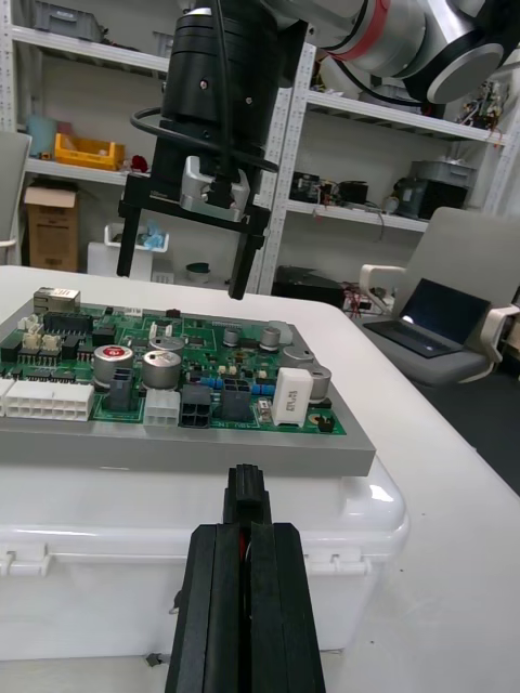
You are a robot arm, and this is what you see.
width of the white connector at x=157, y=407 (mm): 14
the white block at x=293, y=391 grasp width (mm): 15
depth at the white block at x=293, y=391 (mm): 191
